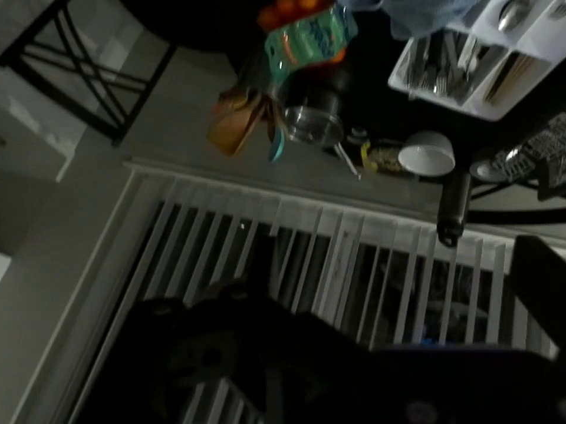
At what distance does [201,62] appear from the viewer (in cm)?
215.6

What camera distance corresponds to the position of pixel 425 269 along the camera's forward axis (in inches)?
62.35

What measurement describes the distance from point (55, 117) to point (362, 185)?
140.3 centimetres

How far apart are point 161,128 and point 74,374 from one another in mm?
1059

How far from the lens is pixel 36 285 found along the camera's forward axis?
68.50 inches

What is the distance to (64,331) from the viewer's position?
1.678 meters

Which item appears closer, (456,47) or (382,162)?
(456,47)

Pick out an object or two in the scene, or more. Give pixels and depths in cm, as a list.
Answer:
- white bowl (425, 154): 110.8 cm
- white cutlery tray (487, 111): 88.8 cm

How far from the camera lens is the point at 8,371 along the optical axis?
1.610m

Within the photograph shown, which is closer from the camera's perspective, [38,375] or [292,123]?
[292,123]

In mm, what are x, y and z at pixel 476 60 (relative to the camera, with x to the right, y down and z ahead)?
(365, -287, 789)

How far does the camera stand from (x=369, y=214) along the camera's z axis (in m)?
1.721

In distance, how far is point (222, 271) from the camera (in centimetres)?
174.0

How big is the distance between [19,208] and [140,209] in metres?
0.512

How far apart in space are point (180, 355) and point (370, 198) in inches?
66.52

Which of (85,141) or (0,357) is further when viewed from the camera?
(85,141)

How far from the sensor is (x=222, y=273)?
5.705 ft

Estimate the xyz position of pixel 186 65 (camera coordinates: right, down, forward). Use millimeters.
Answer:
(-468, -715, 2155)
